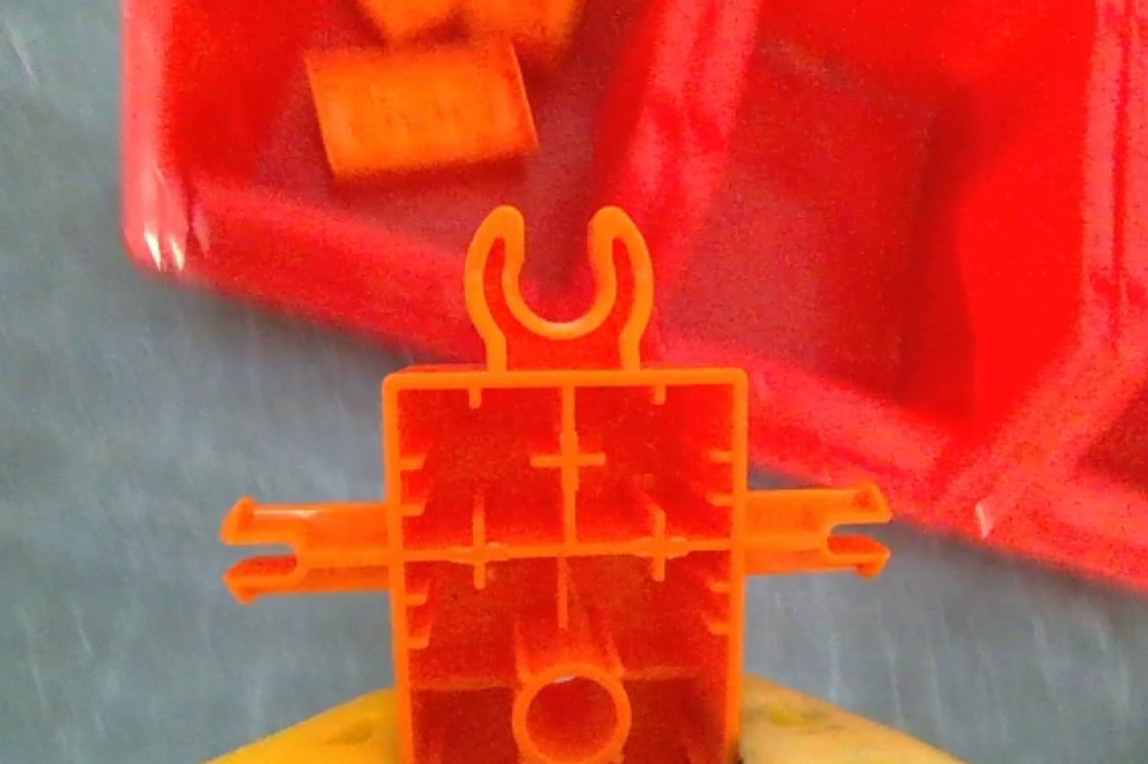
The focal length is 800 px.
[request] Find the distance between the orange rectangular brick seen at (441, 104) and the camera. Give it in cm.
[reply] 24.3 cm
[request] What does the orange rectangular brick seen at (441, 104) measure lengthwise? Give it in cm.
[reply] 6.3 cm
